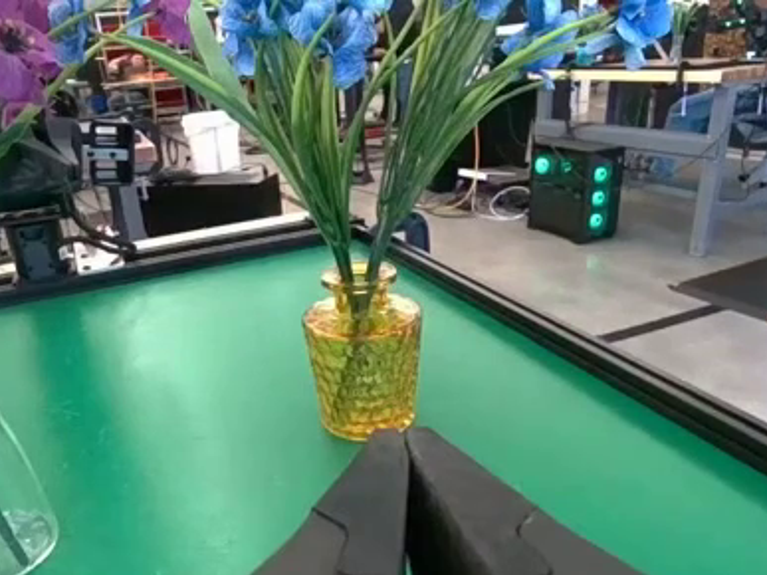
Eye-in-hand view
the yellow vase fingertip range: 268 mm
